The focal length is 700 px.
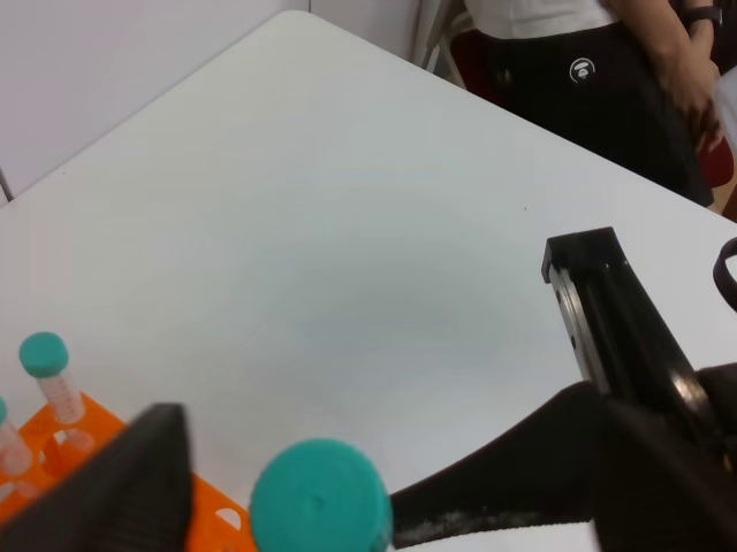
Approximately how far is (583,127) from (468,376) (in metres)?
0.682

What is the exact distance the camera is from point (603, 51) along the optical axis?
96.2 cm

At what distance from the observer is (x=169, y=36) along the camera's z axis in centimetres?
57.1

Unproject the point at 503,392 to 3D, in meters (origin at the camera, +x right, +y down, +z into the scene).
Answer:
(0.085, 0.075, 0.463)

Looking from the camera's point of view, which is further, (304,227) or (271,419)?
(304,227)

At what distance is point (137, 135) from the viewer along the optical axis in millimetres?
571

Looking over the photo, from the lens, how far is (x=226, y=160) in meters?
0.567

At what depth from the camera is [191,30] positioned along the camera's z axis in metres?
0.591

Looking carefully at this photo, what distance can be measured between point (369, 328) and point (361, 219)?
104 mm

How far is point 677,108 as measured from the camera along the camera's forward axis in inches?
39.05

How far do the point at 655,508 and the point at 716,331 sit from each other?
0.467m

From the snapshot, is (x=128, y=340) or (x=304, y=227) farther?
(x=304, y=227)

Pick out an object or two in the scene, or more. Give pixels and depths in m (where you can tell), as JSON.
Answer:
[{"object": "person", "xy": [577, 68], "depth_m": 0.987}, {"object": "teal cap", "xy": [320, 501]}]

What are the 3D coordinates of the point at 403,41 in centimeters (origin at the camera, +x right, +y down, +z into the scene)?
(4.5, -37.8, 111.2)

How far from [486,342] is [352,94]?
0.283 m

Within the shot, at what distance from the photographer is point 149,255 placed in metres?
0.496

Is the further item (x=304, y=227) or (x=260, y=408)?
(x=304, y=227)

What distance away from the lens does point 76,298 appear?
1.527ft
